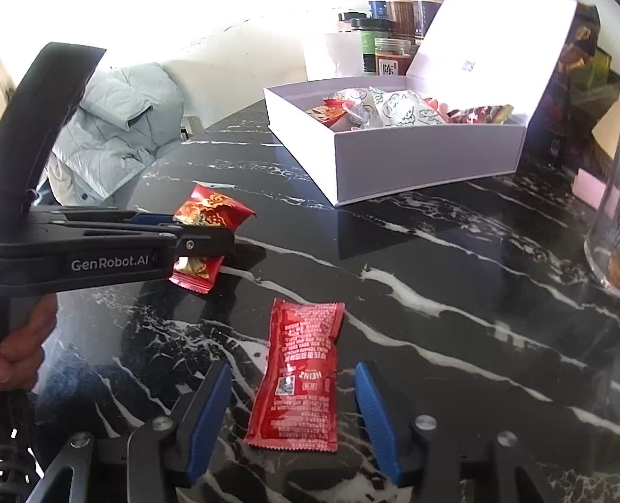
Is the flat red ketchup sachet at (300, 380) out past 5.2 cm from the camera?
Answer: yes
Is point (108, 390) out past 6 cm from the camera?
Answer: yes
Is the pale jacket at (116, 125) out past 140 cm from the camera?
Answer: no
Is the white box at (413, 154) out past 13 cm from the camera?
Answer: yes
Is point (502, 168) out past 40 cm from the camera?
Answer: no
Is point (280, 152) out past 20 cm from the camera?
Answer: yes
